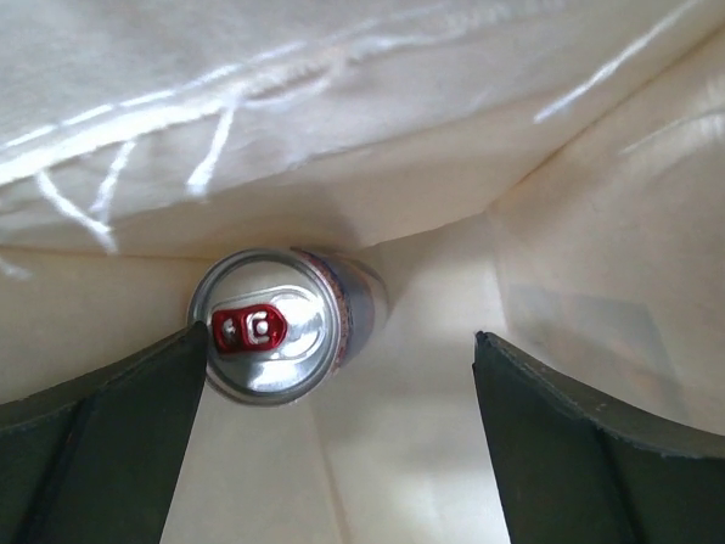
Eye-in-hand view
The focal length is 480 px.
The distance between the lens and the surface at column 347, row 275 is 0.157 metres.
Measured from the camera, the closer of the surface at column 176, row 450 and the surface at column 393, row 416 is the surface at column 176, row 450.
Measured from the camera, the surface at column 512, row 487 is 0.108 metres away.
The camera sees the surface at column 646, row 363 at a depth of 0.124 metres.
